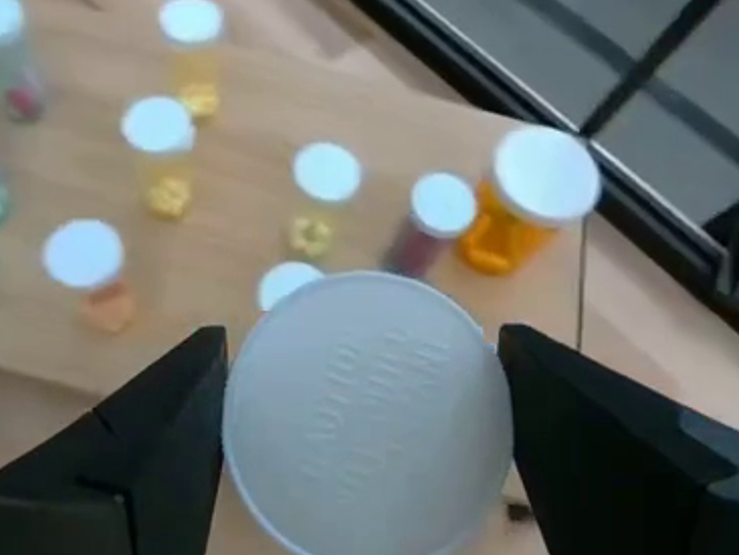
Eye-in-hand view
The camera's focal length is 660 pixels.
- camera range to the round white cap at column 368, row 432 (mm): 95
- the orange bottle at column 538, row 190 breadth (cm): 3.7
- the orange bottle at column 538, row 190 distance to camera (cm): 25.8
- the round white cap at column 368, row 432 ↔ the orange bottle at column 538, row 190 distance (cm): 18.9
